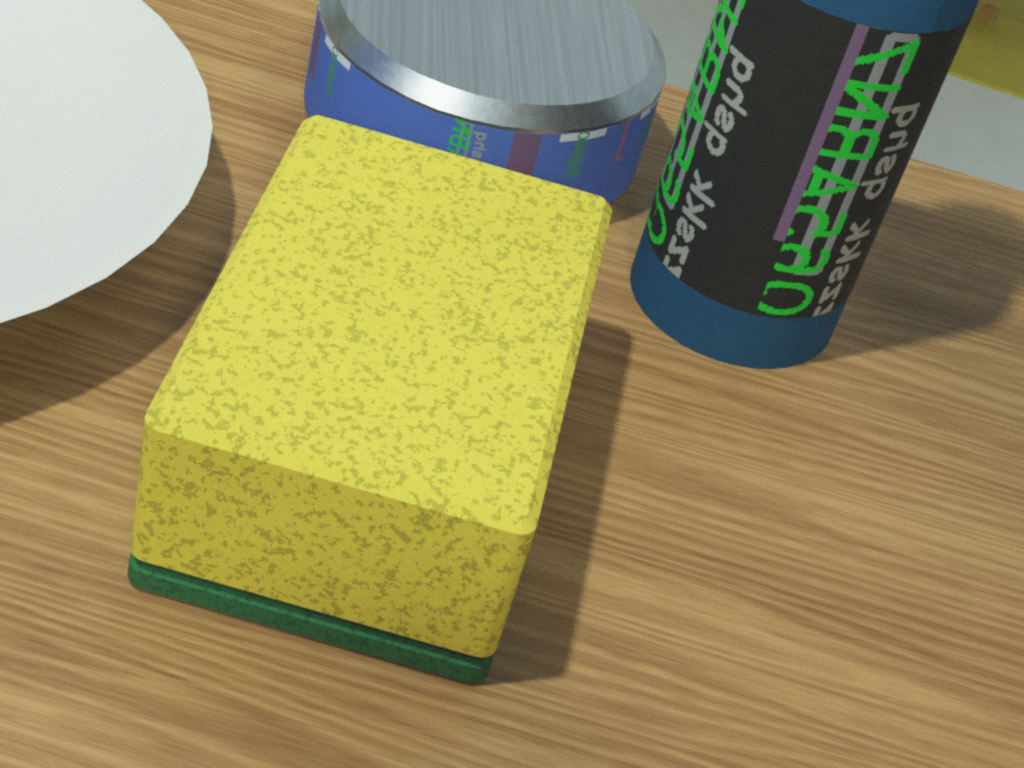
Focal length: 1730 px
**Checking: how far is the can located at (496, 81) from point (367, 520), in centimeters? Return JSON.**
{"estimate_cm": 14.2}

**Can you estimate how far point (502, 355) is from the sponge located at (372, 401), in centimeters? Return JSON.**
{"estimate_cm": 2.9}

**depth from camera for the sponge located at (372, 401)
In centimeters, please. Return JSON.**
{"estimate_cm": 29.1}

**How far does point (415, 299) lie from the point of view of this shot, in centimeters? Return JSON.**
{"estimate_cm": 31.4}

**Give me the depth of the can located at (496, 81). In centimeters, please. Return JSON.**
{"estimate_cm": 39.0}

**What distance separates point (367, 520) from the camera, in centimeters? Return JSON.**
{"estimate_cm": 28.2}

